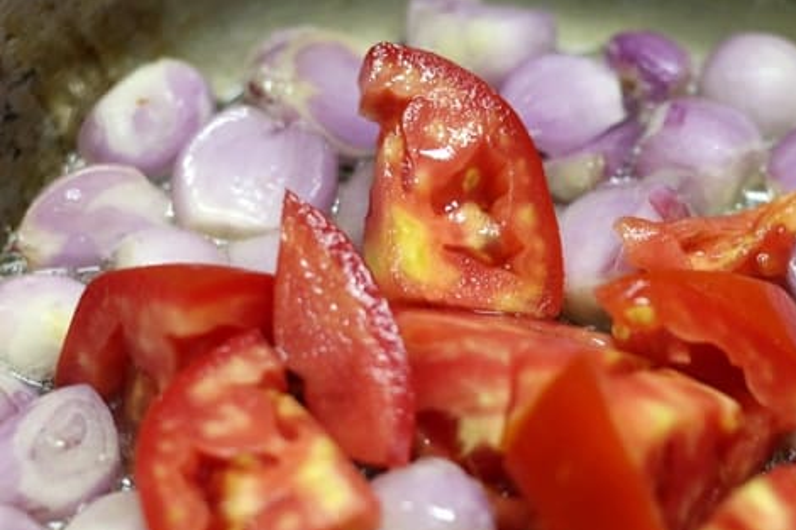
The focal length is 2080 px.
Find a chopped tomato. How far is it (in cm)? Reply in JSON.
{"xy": [244, 480], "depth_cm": 31.5}
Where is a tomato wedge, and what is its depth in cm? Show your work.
Pixel: (342, 339)
Edge pixels: (288, 193), (390, 464)
Span in pixels = √((390 - 288)² + (464 - 193)²) = 290 px
Actual span ≈ 4.7 cm
Depth = focal length · actual span / span in pixels = 2080 · 4.7 / 290 = 33.7 cm
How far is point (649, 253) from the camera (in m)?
0.36
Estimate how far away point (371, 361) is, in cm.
33.2
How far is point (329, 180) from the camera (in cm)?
40.2
